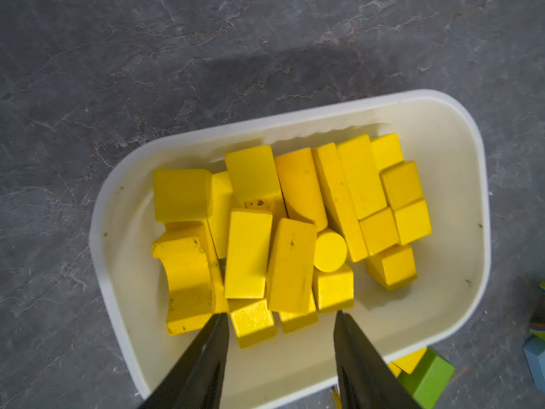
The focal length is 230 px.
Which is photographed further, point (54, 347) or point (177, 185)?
point (54, 347)

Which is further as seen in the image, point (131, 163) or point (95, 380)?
point (95, 380)

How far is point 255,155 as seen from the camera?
14.5 centimetres

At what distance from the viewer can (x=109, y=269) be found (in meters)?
0.122

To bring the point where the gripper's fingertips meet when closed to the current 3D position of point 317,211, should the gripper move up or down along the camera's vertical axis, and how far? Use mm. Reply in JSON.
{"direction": "up", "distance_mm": 44}

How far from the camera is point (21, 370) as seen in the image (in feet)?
0.595

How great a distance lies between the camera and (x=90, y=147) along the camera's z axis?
170mm

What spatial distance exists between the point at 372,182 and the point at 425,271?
0.303ft

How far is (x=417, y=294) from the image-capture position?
0.635 ft

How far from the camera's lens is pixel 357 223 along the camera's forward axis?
17.7 cm

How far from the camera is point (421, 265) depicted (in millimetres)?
200

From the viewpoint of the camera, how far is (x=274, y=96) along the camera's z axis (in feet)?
0.611

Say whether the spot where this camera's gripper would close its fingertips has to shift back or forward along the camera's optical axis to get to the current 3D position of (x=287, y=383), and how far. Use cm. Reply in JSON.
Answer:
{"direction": "forward", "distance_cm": 5.6}

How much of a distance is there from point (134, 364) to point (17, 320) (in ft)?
0.403

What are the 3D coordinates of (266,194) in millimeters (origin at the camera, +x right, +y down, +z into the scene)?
(-4, -6, 149)

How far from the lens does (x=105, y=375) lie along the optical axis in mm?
192

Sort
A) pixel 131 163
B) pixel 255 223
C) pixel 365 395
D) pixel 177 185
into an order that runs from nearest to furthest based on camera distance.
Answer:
pixel 365 395 → pixel 131 163 → pixel 177 185 → pixel 255 223

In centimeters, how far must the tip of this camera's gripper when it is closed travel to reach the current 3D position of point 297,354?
9.1

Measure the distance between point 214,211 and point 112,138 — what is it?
9.0 centimetres

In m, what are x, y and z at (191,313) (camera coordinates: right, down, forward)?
(-0.053, 0.067, 0.153)

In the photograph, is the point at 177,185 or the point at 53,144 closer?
the point at 177,185

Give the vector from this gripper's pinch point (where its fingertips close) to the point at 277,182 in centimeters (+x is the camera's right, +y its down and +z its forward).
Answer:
(0.0, -6.2, 5.2)

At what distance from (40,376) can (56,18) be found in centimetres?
24.6

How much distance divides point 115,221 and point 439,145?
220 mm

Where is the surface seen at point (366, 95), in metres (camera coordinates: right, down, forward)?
(0.084, -0.091, 0.199)

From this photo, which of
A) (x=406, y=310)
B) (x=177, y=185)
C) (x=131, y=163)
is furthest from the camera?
(x=406, y=310)

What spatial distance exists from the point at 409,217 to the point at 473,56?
0.558ft
